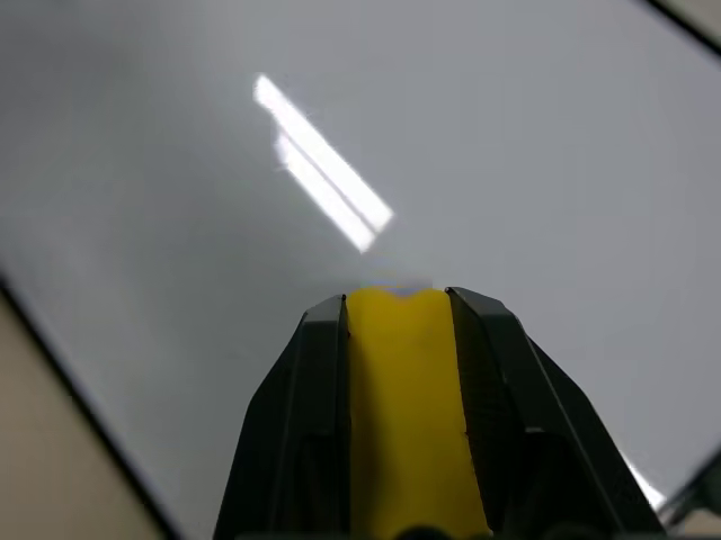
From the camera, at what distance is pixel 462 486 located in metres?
0.080

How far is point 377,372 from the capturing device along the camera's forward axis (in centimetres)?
8.8

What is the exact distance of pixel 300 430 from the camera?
0.201 ft

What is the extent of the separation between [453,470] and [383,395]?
0.018 meters

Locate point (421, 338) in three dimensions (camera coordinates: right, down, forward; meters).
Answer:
(0.014, 0.014, 0.092)

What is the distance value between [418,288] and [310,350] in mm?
51

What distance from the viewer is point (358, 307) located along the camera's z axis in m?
0.096

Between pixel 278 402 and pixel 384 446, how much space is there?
0.028 meters

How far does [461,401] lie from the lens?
0.086m

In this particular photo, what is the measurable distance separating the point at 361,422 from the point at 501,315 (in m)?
0.033

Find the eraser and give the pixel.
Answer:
(406, 417)

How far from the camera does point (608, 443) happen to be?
62 millimetres

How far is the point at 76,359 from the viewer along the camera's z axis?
107mm

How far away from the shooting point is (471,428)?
0.262 feet

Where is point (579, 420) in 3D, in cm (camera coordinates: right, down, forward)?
(3.2, 2.1, 6.3)

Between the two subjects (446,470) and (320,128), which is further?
(320,128)

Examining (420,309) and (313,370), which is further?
(420,309)
